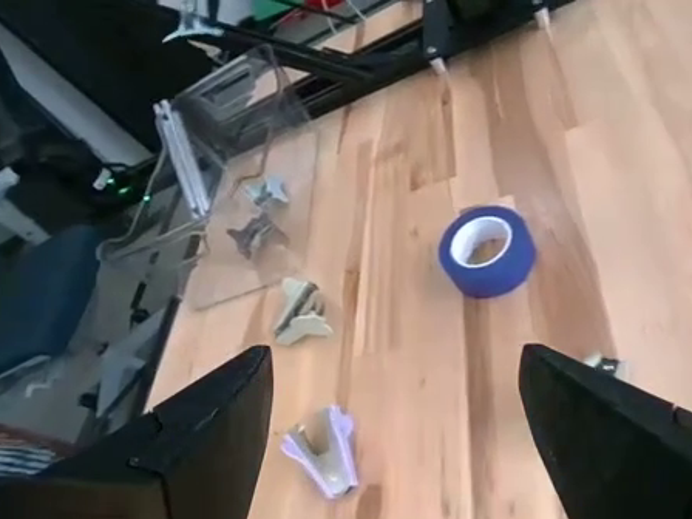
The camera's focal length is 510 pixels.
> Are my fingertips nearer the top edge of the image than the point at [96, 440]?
yes
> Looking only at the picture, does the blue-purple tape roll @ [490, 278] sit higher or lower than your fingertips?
higher
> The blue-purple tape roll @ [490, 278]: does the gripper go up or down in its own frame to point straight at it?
down
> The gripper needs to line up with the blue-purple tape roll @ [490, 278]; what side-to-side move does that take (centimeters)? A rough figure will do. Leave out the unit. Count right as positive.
8
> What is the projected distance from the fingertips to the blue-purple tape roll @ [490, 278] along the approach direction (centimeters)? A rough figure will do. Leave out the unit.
21
